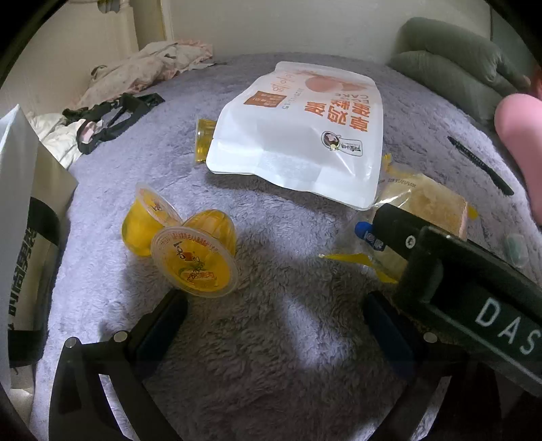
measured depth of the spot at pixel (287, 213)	13.0 centimetres.
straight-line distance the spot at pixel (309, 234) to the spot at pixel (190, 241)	6.7 centimetres.
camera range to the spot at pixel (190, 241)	8.2 centimetres.
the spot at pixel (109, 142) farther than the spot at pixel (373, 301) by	13.9 centimetres.
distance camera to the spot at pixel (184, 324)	9.1 centimetres.
